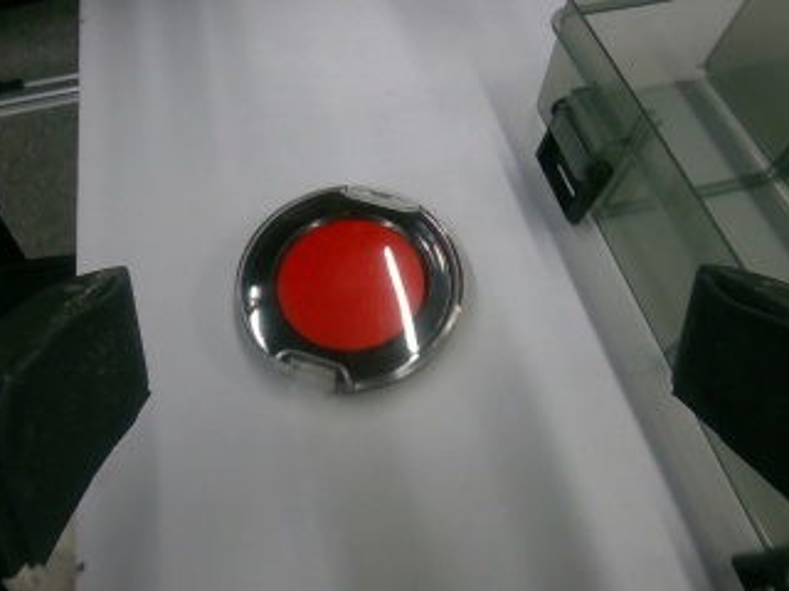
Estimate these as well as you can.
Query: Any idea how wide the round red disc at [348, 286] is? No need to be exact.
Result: I'd say 4 cm.
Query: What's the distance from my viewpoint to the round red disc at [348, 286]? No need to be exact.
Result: It's 15 cm away.
